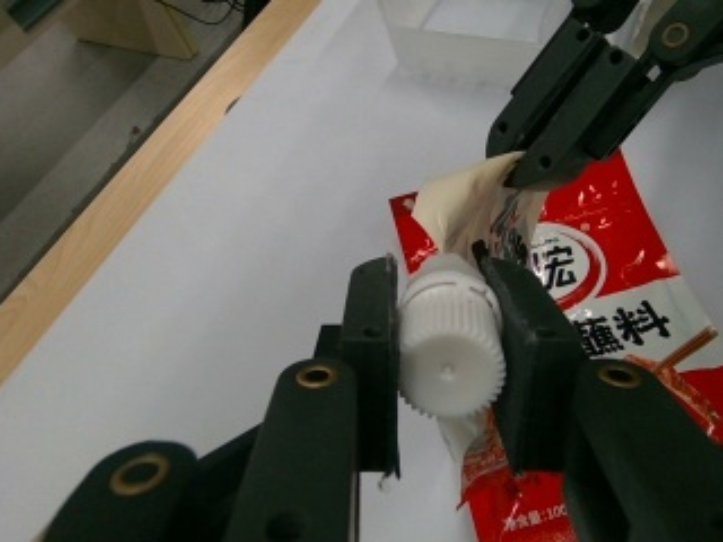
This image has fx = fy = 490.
1. How far away does the point at (633,143) sit from the point where this was shot in m? Answer in a sentence.
The distance between the lens and the point at (633,143) is 0.341 m.
2. How far does the point at (556,418) sit from the white cap at (453,357) in m? Answer in a sentence.
distance from the white cap at (453,357) to the point at (556,418) is roughly 0.019 m
3. From where this photo was taken, how far away is the point at (73,143) in m? Answer in a sentence.
By my estimate, the point at (73,143) is 1.513 m from the camera.
4. Need to know the nearer one: the point at (556,421) or the point at (161,373). Answer in a sentence.
Comparing how far the point at (556,421) and the point at (161,373) are from the camera, the nearer is the point at (556,421).
5. Quick check: how far is the point at (633,143) from the point at (441,330) in m? Answer in a sentence.
The point at (441,330) lies at a distance from the point at (633,143) of about 0.331 m.
6. Tell me which of the white cap at (453,357) and the point at (525,80) sits nearer to the lens. Answer in a sentence.
Of the white cap at (453,357) and the point at (525,80), the lower depth value goes to the white cap at (453,357).
7. If I'm looking through this camera, how far away is the point at (441,330) in m? Answer in a sentence.
The distance between the lens and the point at (441,330) is 0.084 m.
8. Give me the range from the camera to the point at (556,418). In m, please. Answer in a sentence.
Measured from the camera, the point at (556,418) is 0.077 m away.
